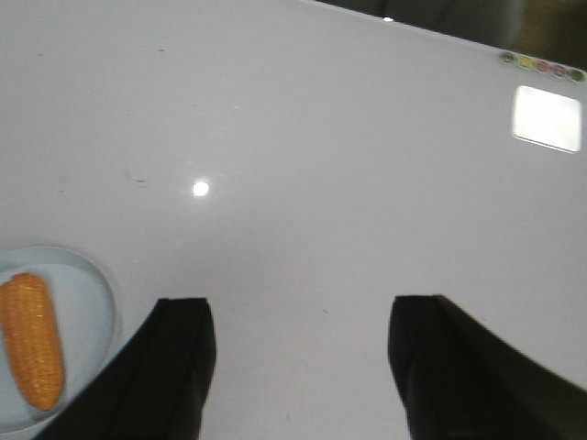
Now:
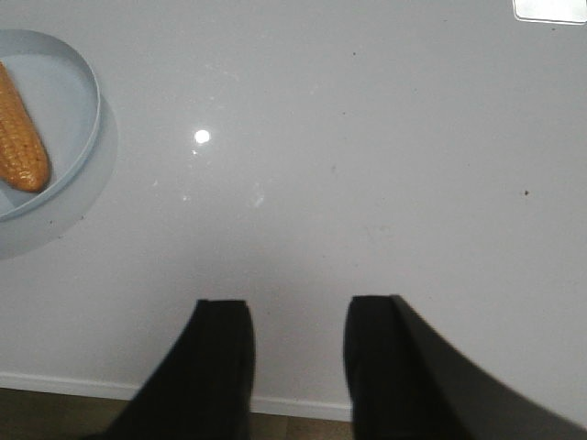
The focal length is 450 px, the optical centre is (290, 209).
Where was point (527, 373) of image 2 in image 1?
out of view
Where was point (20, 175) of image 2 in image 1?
[41, 400]
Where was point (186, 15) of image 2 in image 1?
[199, 249]
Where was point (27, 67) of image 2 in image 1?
[62, 277]
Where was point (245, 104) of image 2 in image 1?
[230, 345]
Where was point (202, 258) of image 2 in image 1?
out of view
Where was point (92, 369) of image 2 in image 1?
out of view
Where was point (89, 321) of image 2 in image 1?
out of view
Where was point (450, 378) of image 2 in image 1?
on the gripper
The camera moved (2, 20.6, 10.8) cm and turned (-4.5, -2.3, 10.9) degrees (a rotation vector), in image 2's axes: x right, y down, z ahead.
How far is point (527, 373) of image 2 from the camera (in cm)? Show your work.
In image 1: out of view, so can't triangulate
Depth by eye ≈ 30.7 cm
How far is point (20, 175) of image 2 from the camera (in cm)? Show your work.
In image 1: (41, 400)
Lens distortion: small
Corrected for the turn = (41, 400) rotated by (4.5, 2.3, -10.9) degrees = (107, 396)
Disparity in y = 396 - 175 = 221 px
Pixels from centre = 396 - 209 = 187 px
Depth = (focal length · move down - pixels from centre · move ahead) / disparity = (450 · 20.6 - 187 · 10.8) / 221 = (9270 - 2019.6) / 221 = 7250.4 / 221 = 32.8 cm
